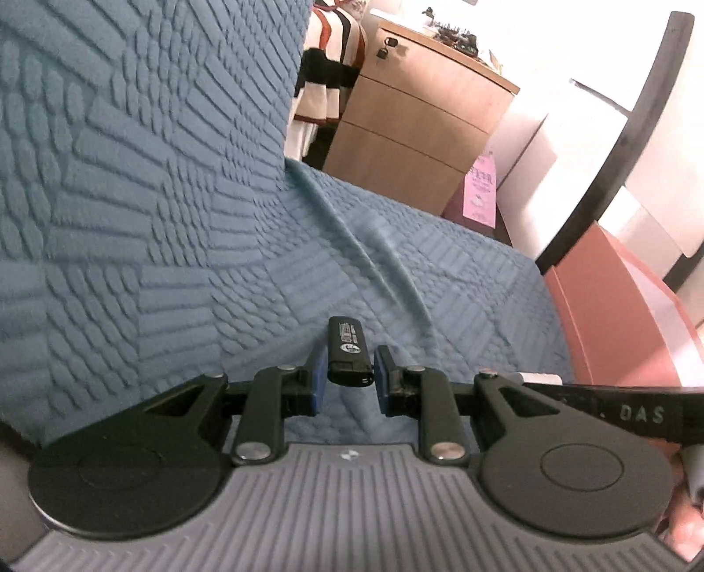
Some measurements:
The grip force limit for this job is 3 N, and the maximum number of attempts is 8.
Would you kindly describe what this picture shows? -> The jaws of a black and grey gripper are positioned around a small black object above a textured blue cover, with a wooden drawer cabinet in the background and a pinkish box to the right.
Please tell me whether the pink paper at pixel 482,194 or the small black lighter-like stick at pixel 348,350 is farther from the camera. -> the pink paper
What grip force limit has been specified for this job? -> The specified grip force limit is 3 N.
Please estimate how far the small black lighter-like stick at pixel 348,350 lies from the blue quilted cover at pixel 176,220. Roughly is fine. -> about 0.12 metres
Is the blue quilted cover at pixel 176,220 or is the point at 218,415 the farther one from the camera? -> the blue quilted cover at pixel 176,220
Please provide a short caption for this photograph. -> A gripper reaches over a blue quilted cover in a furnished room.
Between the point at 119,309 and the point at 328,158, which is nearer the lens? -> the point at 119,309
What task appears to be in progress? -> Gripping a small black stick-like object
